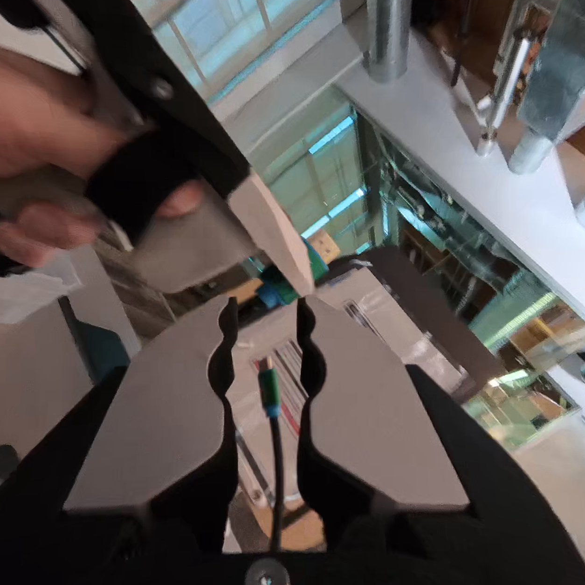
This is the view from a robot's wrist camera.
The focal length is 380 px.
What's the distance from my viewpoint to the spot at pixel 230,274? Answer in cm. ~438.1 cm
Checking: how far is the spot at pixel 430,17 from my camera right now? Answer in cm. ~349.0 cm
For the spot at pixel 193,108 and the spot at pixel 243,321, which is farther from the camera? The spot at pixel 243,321
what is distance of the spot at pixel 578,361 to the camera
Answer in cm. ~329.2 cm
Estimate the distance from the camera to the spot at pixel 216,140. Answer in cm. ~12.8 cm
